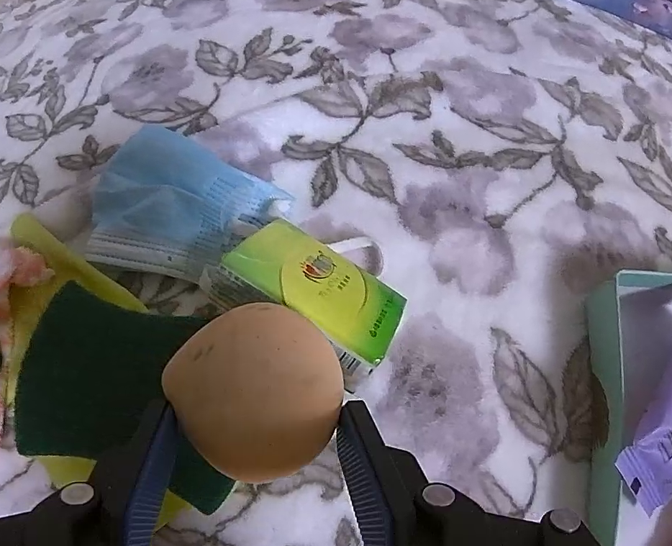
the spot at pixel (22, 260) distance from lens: 16.5 cm
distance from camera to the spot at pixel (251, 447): 10.4 cm
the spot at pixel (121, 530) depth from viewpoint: 6.1 cm
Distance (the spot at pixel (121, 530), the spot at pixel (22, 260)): 15.8 cm
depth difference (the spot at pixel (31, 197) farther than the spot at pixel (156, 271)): 3.1 cm
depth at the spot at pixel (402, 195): 21.1 cm
